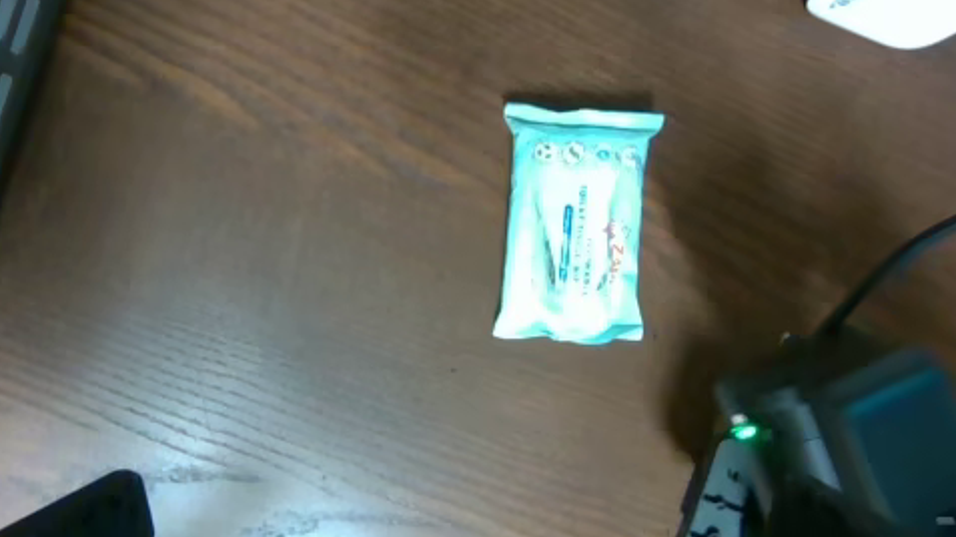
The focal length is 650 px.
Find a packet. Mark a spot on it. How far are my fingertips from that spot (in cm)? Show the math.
Where the fingertips would meet: pixel (447, 510), depth: about 9.5 cm
Packet: pixel (568, 299), depth: about 36.0 cm
Forward = object depth - fingertip depth = 36.0 - 9.5 = 26.5 cm
Right of the fingertips: about 6.4 cm
Down from the fingertips: about -2.3 cm
Distance = sqrt(forward^2 + right^2 + down^2) = sqrt(26.5^2 + 6.4^2 + (-2.3)^2) = 27.4 cm
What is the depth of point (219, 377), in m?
0.35
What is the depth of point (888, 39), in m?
0.41
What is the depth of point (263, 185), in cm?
35.2
